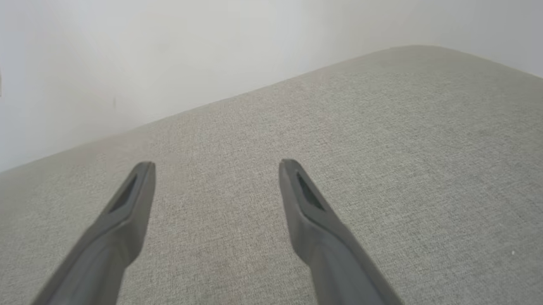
Distance of the surface at <457, 298> from the lens, in millimeters? A rough figure will do.

158

Distance of the surface at <452, 258> from the lens, in millimeters? A rough figure will do.

175

Distance of the surface at <19, 292> from the lens, in millimeters? A rough figure will do.

191

Distance of the surface at <328, 174> from the lens, in millimeters? A rough figure will do.

240

Distance of the surface at <45, 154> from the lens, in millimeters? A rough figure will do.

540

Distance of the surface at <24, 105> from the lens, in millimeters? A rough figure will do.

492

Give an estimate of the distance between the surface at <452, 258> and the surface at <19, 292>. Answer in millimeters. A rough figure will do.

276

